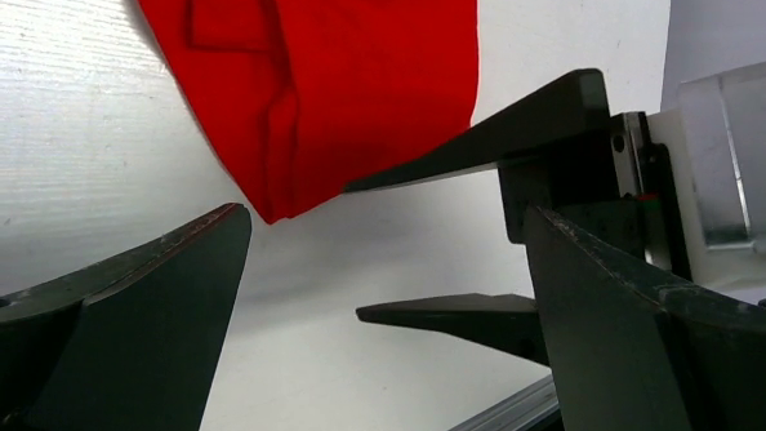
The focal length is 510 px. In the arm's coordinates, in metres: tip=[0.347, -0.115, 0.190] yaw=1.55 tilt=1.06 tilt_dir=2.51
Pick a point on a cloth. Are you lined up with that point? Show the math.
Cloth: pixel (311, 20)
Going straight down, the gripper lands at: (162, 173)
Error right in the picture: about 0.066 m
Error up in the picture: about 0.084 m
Picture right, in the arm's axes = (cos(yaw), sin(yaw)) = (cos(1.55), sin(1.55)) = (0.021, 1.000)
Picture up, in the arm's axes = (-sin(yaw), cos(yaw)) = (-1.000, 0.021)
Move = error right * picture right + error up * picture up = 0.066 * (0.021, 1.000) + 0.084 * (-1.000, 0.021) = (-0.083, 0.068) m
Goal = tip + move = (0.347, -0.115) + (-0.083, 0.068) = (0.264, -0.047) m
Length of the move = sqrt((-0.083)^2 + 0.068^2) = 0.107 m
Lined up (within 0.02 m)? 0.107 >= 0.02, so no
